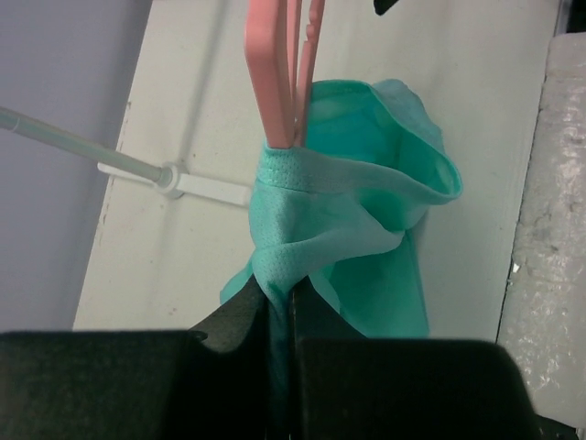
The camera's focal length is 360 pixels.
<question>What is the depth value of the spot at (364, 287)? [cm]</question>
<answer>~43.4 cm.</answer>
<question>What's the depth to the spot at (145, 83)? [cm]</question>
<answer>~69.7 cm.</answer>
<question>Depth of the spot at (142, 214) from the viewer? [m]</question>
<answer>~0.652 m.</answer>
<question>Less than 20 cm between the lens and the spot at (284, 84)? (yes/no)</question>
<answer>Yes.</answer>
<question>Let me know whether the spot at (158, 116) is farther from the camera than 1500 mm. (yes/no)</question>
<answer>No.</answer>
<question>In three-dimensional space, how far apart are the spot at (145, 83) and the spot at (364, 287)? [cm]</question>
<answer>~58.3 cm.</answer>
